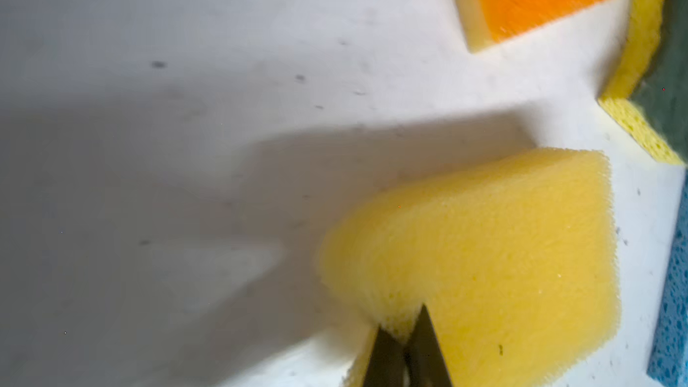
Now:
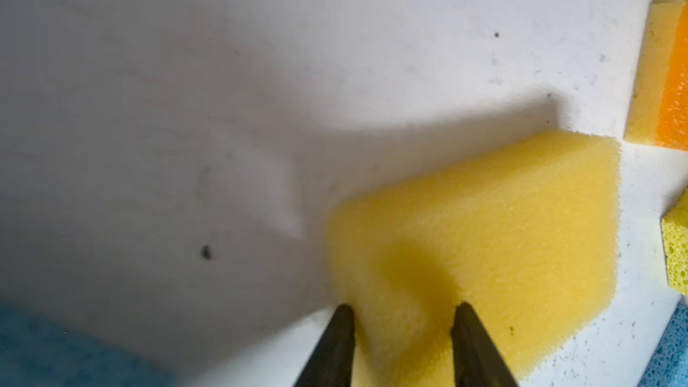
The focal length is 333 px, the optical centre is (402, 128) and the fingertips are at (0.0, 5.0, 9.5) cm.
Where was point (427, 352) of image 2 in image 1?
out of view
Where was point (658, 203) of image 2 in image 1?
[583, 84]
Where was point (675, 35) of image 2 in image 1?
out of view
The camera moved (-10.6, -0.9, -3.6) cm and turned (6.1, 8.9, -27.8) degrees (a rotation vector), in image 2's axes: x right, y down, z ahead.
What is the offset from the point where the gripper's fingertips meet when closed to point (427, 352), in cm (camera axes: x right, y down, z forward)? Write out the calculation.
In image 1: out of view, so can't triangulate
Depth by eye: about 9.2 cm
Right of the camera: about 0.7 cm
Down from the camera: about 5.8 cm
From the fingertips = (right, down, depth) - fingertips = (0.7, 5.8, 9.2) - (0.0, 5.0, 9.5) = (0.7, 0.8, -0.3) cm
Between the fingers? yes
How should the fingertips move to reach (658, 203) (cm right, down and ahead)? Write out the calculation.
In image 1: (583, 84)
Lens distortion: small
Without the rotation = (583, 84) rotated by (-6.1, -8.9, 27.8) degrees = (515, 192)
Parallax in x = 515 - 658 = -143 px
Pixels from centre = 515 - 402 = 113 px
Depth = (focal length * move right - pixels from centre * move ahead) / parallax = (333 * (-10.6) - 113 * (-3.6)) / (-143) = (-3529.8 - (-406.8)) / (-143) = -3123 / (-143) = 21.8 cm
Right of the camera: about 16.8 cm
Down from the camera: about 4.6 cm
From the fingertips = (right, down, depth) - fingertips = (16.8, 4.6, 21.8) - (0.0, 5.0, 9.5) = (16.8, -0.4, 12.3) cm
Between the fingers? no
